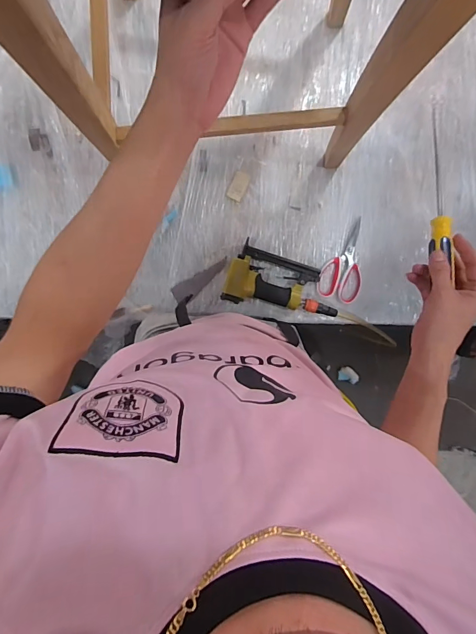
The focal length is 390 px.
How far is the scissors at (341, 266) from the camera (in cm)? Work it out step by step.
Edges: (360, 217), (336, 298)
True span across the view ≈ 18.9 cm
Span in the image = sqrt((360 - 336)^2 + (298 - 217)^2) = 84 px
Distance = focal length * true span / span in the image = 390 * 18.9 / 84 = 87.7 cm
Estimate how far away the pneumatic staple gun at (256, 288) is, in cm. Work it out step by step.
Edges: (225, 280), (338, 310)
True span across the view ≈ 25.3 cm
Span in the image = sqrt((338 - 225)^2 + (310 - 280)^2) = 117 px
Distance = focal length * true span / span in the image = 390 * 25.3 / 117 = 84.3 cm
